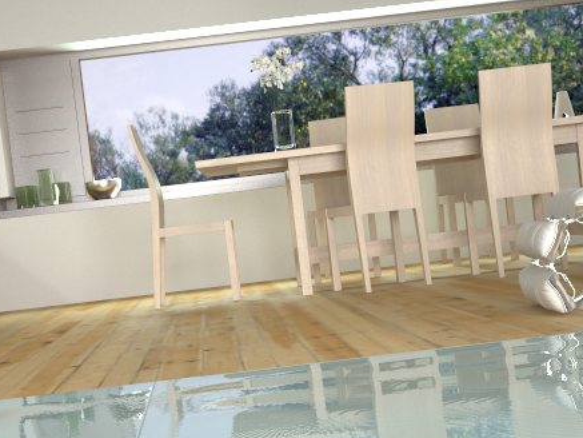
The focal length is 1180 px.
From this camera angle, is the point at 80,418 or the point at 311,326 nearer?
the point at 80,418

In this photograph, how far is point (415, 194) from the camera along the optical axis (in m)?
6.00

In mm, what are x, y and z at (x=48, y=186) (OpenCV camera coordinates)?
(-1691, -228, 8176)

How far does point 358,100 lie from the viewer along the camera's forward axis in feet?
19.3

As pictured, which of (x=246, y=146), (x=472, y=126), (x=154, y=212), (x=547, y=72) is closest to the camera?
(x=547, y=72)

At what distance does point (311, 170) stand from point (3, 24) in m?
3.02

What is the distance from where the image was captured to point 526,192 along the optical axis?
19.5ft

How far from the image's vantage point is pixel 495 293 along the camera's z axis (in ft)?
16.3

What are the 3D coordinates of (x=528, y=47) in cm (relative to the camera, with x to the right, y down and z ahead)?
(172, -124, 882)

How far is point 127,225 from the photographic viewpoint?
8.16m

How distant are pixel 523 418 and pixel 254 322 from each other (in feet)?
9.13

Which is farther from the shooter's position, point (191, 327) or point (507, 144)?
point (507, 144)

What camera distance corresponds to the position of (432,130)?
783 centimetres

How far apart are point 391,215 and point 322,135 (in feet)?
4.64

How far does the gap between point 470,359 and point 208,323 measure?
221 cm

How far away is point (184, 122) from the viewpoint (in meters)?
8.62

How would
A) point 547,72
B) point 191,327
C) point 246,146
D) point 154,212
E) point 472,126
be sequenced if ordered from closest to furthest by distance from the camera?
point 191,327
point 547,72
point 154,212
point 472,126
point 246,146

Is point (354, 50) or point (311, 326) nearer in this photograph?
point (311, 326)

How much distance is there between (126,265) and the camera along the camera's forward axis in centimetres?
816

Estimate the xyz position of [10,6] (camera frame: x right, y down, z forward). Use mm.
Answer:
(-1935, -1460, 8115)

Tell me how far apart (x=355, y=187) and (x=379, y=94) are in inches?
18.6

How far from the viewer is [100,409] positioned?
2.81m

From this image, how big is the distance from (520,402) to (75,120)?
6.61 metres
